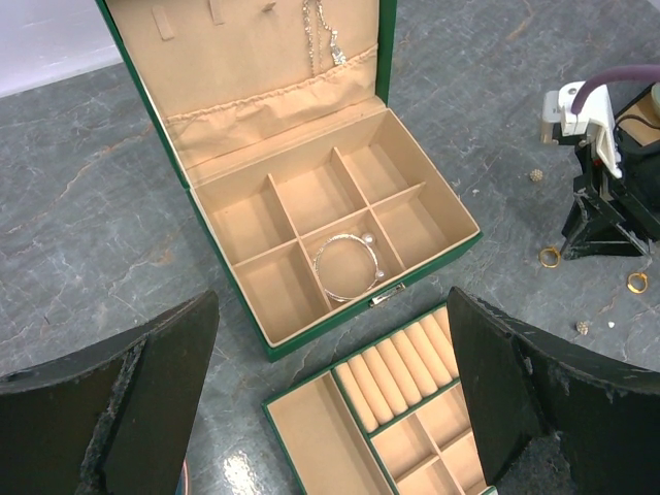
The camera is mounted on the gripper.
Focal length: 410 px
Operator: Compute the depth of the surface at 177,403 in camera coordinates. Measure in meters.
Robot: Somewhere near 0.111 m.
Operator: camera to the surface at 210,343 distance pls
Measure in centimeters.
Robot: The surface at 210,343 sits about 14.1 cm away.
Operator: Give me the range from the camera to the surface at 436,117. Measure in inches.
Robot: 20.2 in or so.
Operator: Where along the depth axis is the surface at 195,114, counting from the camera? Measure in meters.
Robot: Roughly 0.344 m from the viewpoint.
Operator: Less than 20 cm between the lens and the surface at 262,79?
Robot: No.
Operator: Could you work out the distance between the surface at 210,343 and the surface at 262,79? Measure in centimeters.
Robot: Roughly 28.2 cm.
